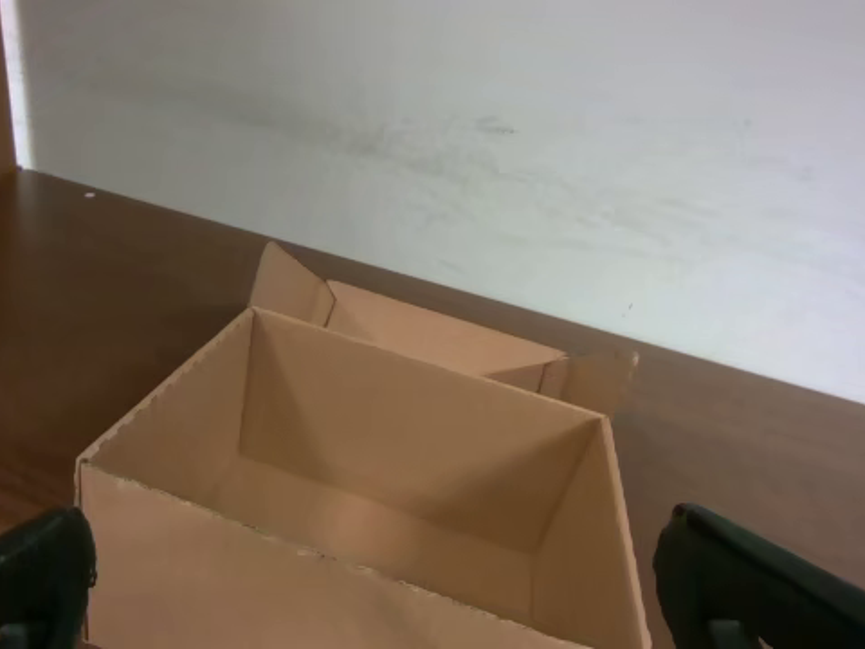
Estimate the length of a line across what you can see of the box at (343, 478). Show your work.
Real size ≈ 20.7 cm
Opposite edges: (78, 478), (619, 478)
Apparent size = 619 − 78 = 541 px
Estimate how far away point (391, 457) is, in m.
0.322
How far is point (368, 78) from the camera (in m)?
0.566
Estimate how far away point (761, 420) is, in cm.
52.0
